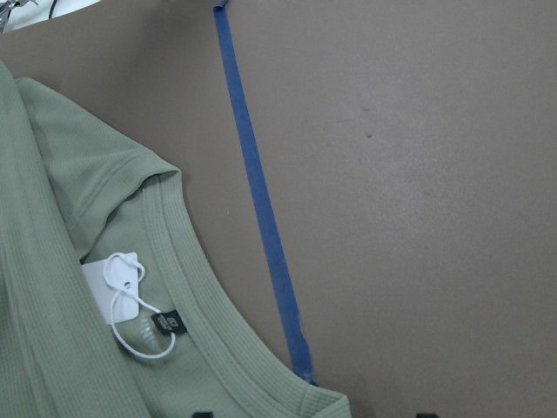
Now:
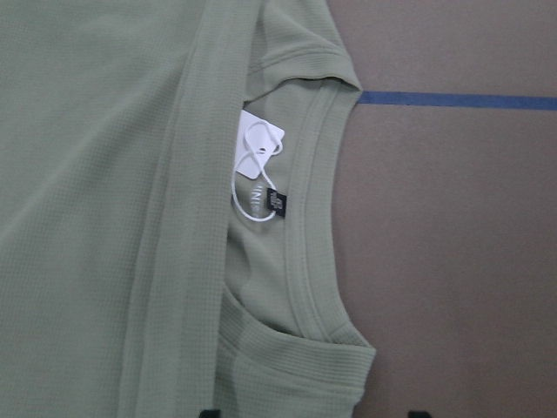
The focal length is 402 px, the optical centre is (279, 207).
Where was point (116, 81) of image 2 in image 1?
out of view
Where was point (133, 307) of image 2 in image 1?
out of view
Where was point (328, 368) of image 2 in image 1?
out of view
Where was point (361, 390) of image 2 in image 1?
out of view
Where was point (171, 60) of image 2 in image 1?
out of view
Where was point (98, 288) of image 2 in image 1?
out of view
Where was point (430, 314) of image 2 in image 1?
out of view
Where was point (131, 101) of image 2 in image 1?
out of view
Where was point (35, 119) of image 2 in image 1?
out of view
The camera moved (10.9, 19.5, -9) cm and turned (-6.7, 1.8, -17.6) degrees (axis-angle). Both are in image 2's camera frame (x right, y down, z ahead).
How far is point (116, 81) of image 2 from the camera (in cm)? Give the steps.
Same point in image 1: out of view, so can't triangulate
Estimated depth ≈ 26.4 cm
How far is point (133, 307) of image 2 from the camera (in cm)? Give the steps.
Same point in image 1: out of view, so can't triangulate
Estimated depth ≈ 21.1 cm
